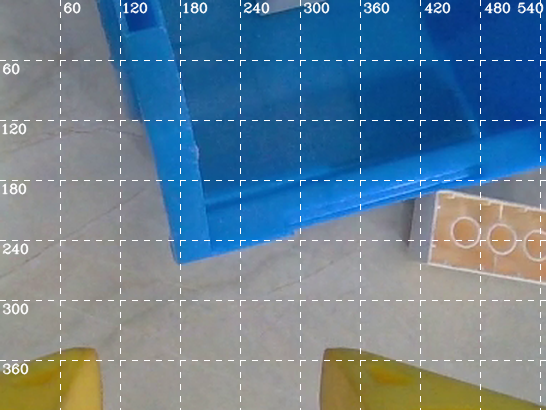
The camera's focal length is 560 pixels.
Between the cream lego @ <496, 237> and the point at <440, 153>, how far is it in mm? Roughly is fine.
61 mm
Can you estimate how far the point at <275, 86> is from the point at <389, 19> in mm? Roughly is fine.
63 mm
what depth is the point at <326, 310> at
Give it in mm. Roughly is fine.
252 mm
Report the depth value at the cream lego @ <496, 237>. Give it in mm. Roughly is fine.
247 mm
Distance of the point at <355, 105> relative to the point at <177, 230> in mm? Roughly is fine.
119 mm
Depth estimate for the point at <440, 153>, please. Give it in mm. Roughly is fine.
207 mm
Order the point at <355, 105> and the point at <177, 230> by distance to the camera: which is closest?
the point at <177, 230>
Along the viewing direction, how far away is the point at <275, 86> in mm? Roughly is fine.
249 mm
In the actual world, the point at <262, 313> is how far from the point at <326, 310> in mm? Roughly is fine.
28 mm
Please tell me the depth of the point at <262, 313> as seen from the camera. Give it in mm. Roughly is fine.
246 mm
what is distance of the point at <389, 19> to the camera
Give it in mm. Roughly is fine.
260 mm
